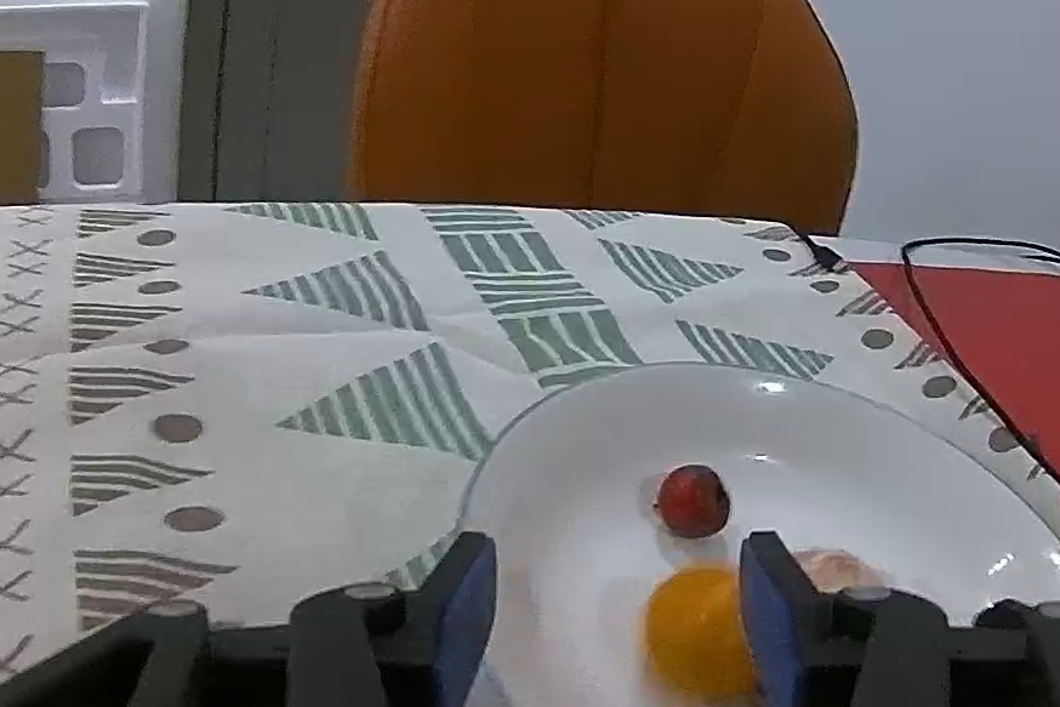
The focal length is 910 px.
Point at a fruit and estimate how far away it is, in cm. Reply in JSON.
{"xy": [690, 505], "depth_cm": 28.6}
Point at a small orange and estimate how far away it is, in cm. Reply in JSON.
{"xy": [696, 648], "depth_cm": 23.1}
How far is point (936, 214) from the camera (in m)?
1.113
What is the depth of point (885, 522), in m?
0.306
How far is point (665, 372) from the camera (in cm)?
31.1
